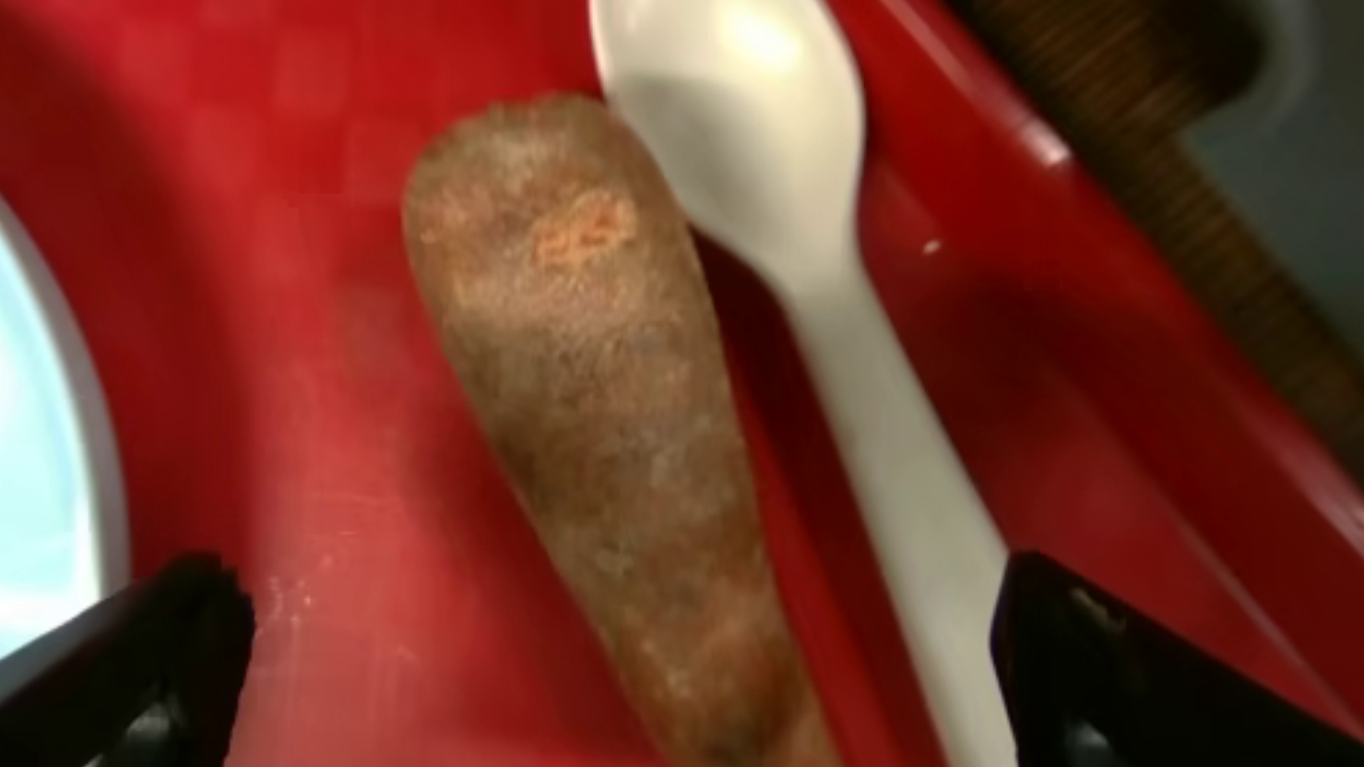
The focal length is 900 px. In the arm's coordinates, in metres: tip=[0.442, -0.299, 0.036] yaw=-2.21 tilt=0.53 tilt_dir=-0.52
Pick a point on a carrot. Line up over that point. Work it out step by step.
Carrot: at (607, 416)
Where the gripper would land: (618, 569)
Offset right in the picture ≈ -0.001 m
Offset up in the picture ≈ 0.018 m
Picture right, in the arm's axes = (cos(yaw), sin(yaw)) = (cos(-2.21), sin(-2.21)) = (-0.597, -0.803)
Picture up, in the arm's axes = (-sin(yaw), cos(yaw)) = (0.803, -0.597)
Move = offset right × picture right + offset up × picture up = -0.001 × (-0.597, -0.803) + 0.018 × (0.803, -0.597) = (0.015, -0.010) m
New position = tip + move = (0.442, -0.299) + (0.015, -0.010) = (0.457, -0.309) m
Distance to move = √(0.015² + (-0.010)²) = 0.018 m
Already lined up (within 0.02 m)? 0.018 < 0.02, so yes
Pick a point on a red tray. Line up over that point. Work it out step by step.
Red tray: at (150, 4)
Where the gripper would land: (618, 569)
Offset right in the picture ≈ -0.075 m
Offset up in the picture ≈ 0.080 m
Picture right, in the arm's axes = (cos(yaw), sin(yaw)) = (cos(-2.21), sin(-2.21)) = (-0.597, -0.803)
Picture up, in the arm's axes = (-sin(yaw), cos(yaw)) = (0.803, -0.597)
Move = offset right × picture right + offset up × picture up = -0.075 × (-0.597, -0.803) + 0.080 × (0.803, -0.597) = (0.109, 0.012) m
New position = tip + move = (0.442, -0.299) + (0.109, 0.012) = (0.551, -0.287) m
Distance to move = √(0.109² + 0.012²) = 0.110 m
Already lined up (within 0.02 m)? 0.110 ≥ 0.02, so no
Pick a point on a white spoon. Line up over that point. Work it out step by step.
White spoon: at (759, 84)
Where the gripper would land: (618, 569)
Offset right in the picture ≈ 0.018 m
Offset up in the picture ≈ 0.063 m
Picture right, in the arm's axes = (cos(yaw), sin(yaw)) = (cos(-2.21), sin(-2.21)) = (-0.597, -0.803)
Picture up, in the arm's axes = (-sin(yaw), cos(yaw)) = (0.803, -0.597)
Move = offset right × picture right + offset up × picture up = 0.018 × (-0.597, -0.803) + 0.063 × (0.803, -0.597) = (0.040, -0.052) m
New position = tip + move = (0.442, -0.299) + (0.040, -0.052) = (0.482, -0.351) m
Distance to move = √(0.040² + (-0.052)²) = 0.066 m
Already lined up (within 0.02 m)? 0.066 ≥ 0.02, so no
